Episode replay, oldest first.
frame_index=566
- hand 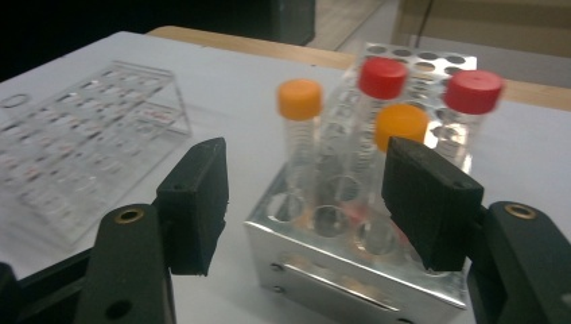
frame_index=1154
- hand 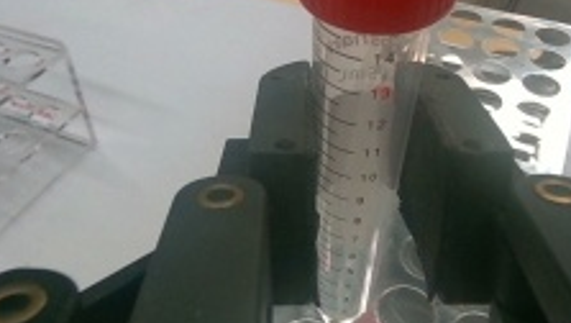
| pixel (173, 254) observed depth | 6.3 cm |
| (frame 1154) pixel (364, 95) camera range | 7.1 cm |
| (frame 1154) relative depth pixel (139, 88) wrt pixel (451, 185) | 31.0 cm |
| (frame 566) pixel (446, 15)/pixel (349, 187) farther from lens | pixel (446, 15) |
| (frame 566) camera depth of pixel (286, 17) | 160.6 cm |
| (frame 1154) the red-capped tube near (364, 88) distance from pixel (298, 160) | 1.3 cm |
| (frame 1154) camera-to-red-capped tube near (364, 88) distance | 7.0 cm |
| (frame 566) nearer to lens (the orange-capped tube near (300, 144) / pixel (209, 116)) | the orange-capped tube near (300, 144) |
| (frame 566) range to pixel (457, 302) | 11.6 cm |
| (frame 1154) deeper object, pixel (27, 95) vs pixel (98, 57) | pixel (98, 57) |
